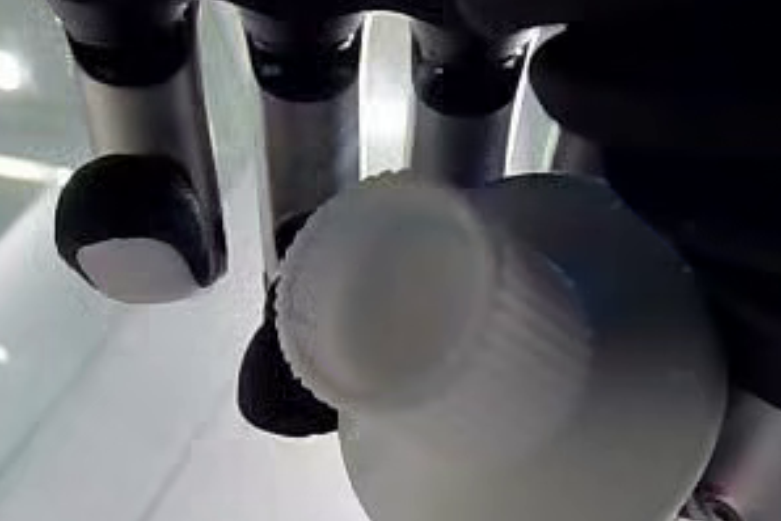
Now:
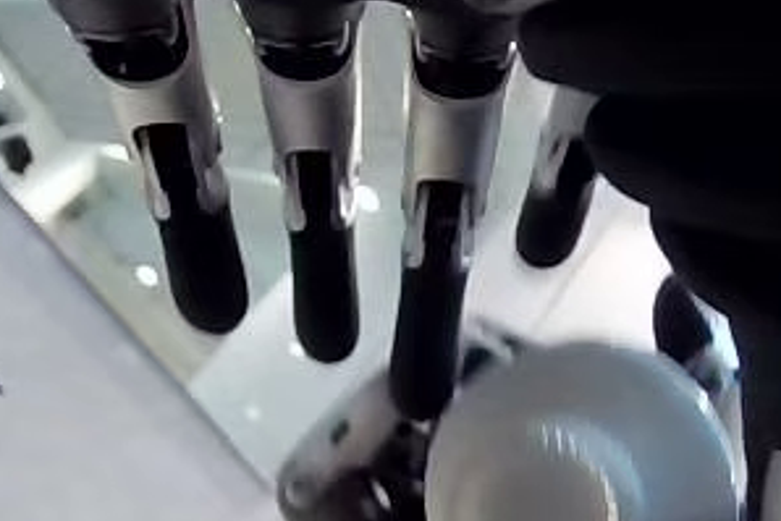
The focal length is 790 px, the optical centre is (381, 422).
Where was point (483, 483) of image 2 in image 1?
moved
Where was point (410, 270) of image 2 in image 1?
moved
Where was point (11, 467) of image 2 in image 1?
out of view
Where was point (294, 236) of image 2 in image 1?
moved
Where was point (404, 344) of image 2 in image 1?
moved
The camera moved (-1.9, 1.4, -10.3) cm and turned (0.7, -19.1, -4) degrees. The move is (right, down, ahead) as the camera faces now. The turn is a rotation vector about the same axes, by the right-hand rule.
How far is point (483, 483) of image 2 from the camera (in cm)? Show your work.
Same point in image 1: it moved, so can't triangulate
Estimated depth ≈ 17.2 cm
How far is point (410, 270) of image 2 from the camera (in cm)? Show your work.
Same point in image 1: it moved, so can't triangulate
Estimated depth ≈ 14.9 cm
